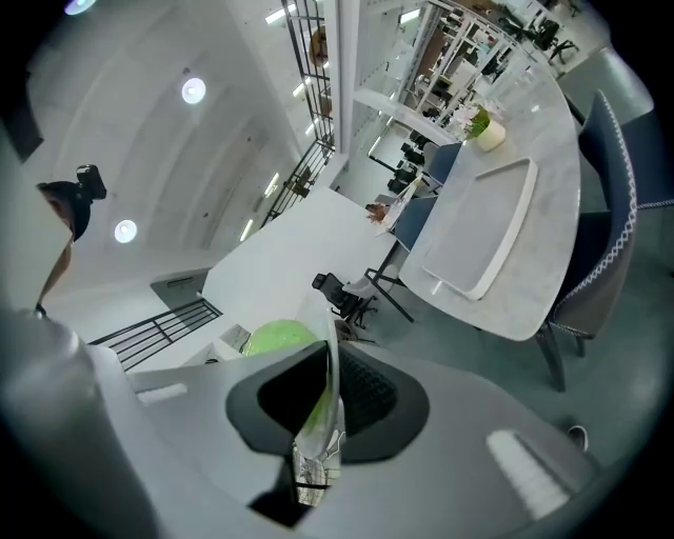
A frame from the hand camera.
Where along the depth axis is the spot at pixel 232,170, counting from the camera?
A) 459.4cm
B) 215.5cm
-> A) 459.4cm
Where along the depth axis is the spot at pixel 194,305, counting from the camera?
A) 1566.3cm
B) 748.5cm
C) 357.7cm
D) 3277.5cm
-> C) 357.7cm
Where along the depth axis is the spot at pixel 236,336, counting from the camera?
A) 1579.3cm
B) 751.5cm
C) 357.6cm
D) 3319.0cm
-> C) 357.6cm
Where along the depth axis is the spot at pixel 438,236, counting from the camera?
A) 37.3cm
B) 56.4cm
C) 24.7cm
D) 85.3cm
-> B) 56.4cm
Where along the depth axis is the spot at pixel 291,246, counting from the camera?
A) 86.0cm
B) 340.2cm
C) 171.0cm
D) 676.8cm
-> B) 340.2cm
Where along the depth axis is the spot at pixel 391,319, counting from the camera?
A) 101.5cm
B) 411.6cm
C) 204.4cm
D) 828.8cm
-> C) 204.4cm
